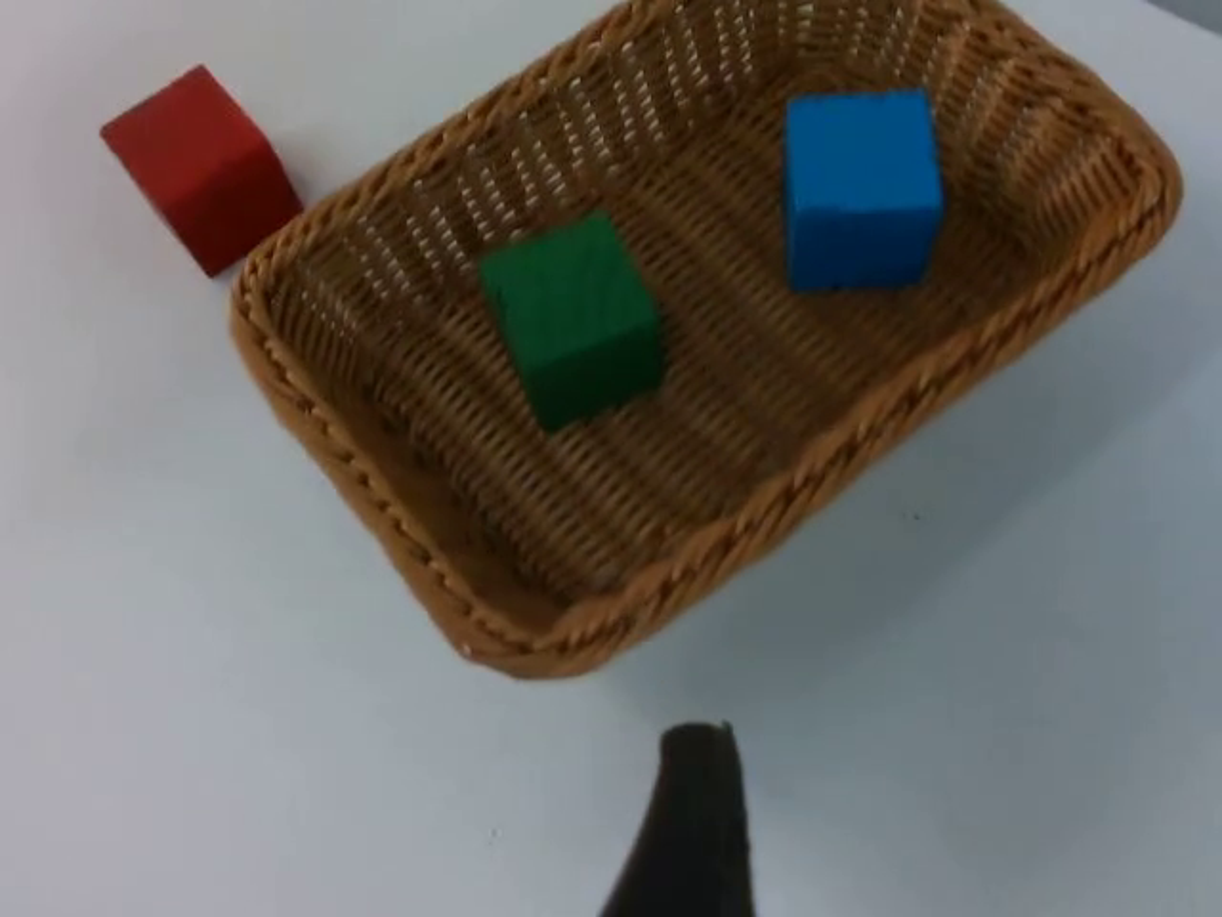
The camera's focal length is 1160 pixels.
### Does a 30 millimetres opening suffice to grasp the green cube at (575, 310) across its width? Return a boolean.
False

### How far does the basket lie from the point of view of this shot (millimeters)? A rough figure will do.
412

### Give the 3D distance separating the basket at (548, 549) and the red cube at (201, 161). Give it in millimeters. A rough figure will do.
197

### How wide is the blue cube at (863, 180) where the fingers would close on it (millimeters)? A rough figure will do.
52

